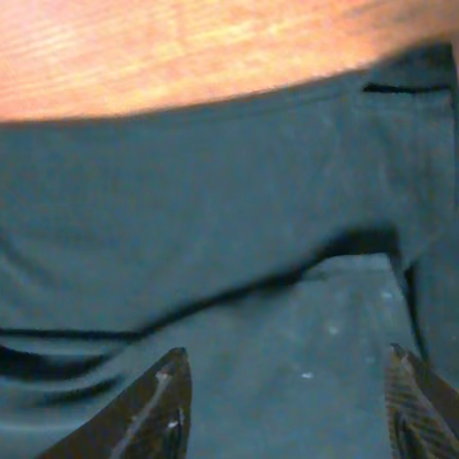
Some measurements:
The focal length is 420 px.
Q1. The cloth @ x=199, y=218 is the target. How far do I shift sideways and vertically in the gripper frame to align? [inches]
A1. 2.1 inches left / 1.2 inches down

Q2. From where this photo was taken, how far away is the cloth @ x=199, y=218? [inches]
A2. ~10.2 inches

